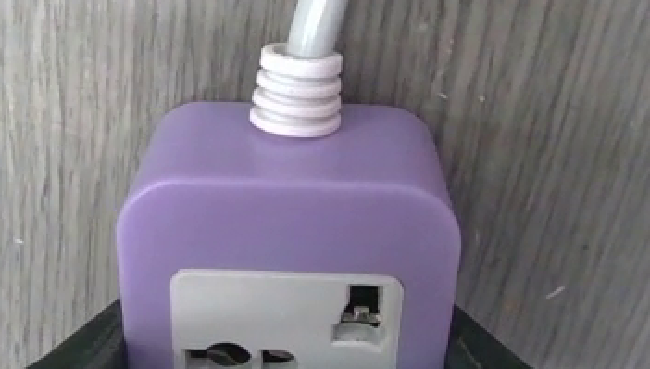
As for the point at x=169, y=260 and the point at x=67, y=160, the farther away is the point at x=67, y=160.
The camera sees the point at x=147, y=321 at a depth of 11 cm.
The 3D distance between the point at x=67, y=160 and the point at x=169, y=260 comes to 5 cm.
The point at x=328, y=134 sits 12 cm from the camera.
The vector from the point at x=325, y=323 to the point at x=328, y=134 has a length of 3 cm.
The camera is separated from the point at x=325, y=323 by 11 cm.
